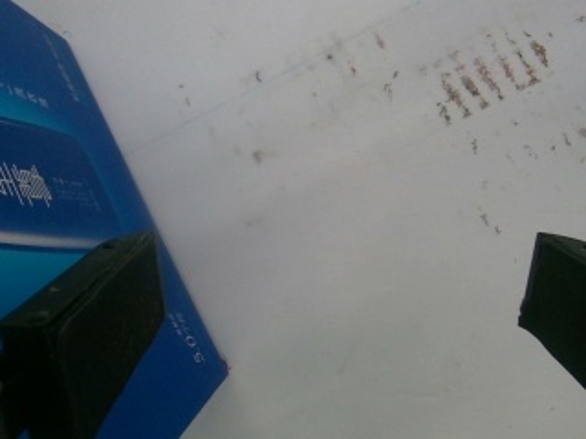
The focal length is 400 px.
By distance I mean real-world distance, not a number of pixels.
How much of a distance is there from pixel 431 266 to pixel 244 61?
0.175m

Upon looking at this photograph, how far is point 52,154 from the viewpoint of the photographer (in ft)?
0.621

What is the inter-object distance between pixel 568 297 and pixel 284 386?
0.670ft

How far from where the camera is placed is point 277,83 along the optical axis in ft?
0.827

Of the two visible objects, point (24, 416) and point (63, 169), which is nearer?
point (24, 416)

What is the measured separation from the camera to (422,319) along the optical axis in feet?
0.796

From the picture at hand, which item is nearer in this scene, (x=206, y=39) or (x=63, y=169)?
(x=63, y=169)

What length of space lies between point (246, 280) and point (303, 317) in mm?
43

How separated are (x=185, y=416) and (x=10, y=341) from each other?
15.3 centimetres

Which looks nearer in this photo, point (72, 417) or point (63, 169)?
point (72, 417)

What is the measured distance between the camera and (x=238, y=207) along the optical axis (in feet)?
0.837

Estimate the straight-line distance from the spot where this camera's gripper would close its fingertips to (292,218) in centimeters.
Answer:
13.9

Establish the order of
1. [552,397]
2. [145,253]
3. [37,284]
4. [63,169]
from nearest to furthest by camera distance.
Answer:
[145,253], [37,284], [63,169], [552,397]

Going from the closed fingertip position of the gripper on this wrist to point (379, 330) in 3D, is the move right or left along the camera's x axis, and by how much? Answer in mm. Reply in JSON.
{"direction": "right", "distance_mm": 42}

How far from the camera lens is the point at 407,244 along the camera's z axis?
243 mm

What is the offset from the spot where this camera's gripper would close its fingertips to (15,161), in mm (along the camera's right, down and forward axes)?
(-125, -31, 50)

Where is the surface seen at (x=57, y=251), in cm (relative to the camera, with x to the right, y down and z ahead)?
(-9.5, 1.3, 16.2)

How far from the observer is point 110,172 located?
235 mm

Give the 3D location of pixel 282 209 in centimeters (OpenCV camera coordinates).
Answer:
(-0.6, -0.6, 25.2)

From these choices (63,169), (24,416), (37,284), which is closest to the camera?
(24,416)

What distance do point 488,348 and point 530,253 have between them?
0.064 metres

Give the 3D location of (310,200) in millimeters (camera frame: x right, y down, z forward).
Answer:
(11, -12, 250)

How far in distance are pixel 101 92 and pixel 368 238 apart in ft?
0.656

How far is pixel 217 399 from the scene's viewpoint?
257 millimetres

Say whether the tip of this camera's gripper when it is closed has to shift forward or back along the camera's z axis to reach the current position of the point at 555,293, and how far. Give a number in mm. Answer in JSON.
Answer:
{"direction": "back", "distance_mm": 29}

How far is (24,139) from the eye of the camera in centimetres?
17.5

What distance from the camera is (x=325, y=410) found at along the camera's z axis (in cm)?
25.0
